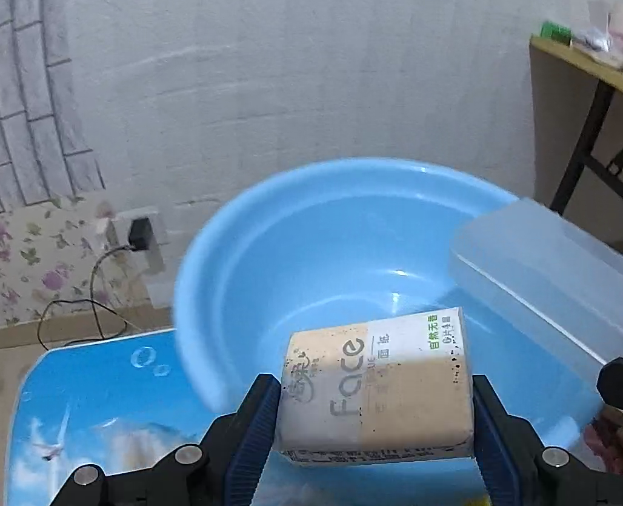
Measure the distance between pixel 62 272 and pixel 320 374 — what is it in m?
0.941

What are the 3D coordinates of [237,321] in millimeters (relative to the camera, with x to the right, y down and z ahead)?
(-46, 42, 227)

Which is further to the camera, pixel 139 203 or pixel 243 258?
pixel 139 203

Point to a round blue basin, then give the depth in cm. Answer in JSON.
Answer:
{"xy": [270, 244], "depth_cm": 26.8}

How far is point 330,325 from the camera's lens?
27.7 centimetres

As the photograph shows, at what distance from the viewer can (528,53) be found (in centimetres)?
61.4

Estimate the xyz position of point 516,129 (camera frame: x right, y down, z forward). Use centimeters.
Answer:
(46.5, -30.1, 74.5)

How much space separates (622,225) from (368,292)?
1379 mm

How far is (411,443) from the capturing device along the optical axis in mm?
83

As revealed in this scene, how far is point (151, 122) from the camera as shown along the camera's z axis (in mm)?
623

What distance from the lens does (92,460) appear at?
20.1 centimetres

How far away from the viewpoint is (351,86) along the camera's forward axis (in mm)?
649

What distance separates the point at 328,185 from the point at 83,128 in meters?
0.584

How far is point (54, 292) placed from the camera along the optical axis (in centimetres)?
82.8

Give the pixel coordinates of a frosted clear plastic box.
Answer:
(567,280)

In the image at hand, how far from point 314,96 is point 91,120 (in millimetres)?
428

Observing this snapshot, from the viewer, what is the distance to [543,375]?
0.174 meters

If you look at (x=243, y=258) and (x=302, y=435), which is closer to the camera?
(x=302, y=435)

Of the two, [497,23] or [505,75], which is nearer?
[497,23]
